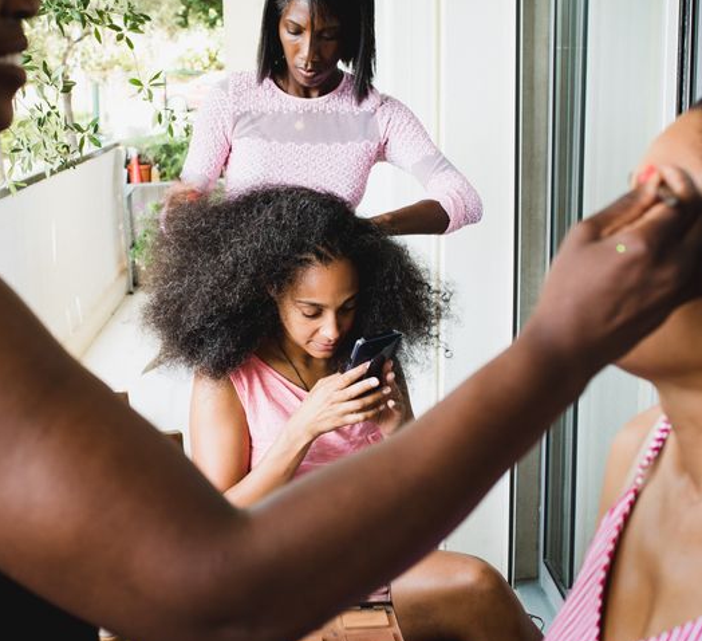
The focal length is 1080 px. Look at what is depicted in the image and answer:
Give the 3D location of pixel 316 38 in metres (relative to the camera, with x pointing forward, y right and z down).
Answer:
(2.88, -0.09, -0.75)

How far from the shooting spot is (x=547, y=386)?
66cm

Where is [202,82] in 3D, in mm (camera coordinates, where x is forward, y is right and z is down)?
(12274, -1678, -2696)

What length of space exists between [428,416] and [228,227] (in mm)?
2157

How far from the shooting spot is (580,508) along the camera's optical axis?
10.9ft

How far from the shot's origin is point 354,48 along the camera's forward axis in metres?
2.94

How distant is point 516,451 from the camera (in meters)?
0.67

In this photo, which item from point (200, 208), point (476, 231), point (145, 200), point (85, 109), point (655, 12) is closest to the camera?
point (655, 12)

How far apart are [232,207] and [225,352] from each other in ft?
1.33

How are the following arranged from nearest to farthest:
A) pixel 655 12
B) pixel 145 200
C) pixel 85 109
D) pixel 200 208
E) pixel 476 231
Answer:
1. pixel 655 12
2. pixel 200 208
3. pixel 476 231
4. pixel 145 200
5. pixel 85 109

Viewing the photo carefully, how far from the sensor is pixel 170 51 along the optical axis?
17287 millimetres

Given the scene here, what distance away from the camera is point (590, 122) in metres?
3.07

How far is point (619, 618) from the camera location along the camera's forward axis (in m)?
1.29

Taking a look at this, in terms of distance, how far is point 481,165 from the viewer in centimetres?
367

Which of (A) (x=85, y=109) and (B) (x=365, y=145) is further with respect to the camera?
(A) (x=85, y=109)

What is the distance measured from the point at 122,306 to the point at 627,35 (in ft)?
24.5

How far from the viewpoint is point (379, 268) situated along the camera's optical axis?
2.80 metres

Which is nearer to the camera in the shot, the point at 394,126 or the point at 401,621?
the point at 401,621

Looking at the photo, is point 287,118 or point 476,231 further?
point 476,231

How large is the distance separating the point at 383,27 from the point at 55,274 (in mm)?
3837

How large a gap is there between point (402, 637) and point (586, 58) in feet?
5.66

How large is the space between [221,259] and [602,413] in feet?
3.70

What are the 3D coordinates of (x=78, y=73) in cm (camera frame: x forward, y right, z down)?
(1271, -320, -290)
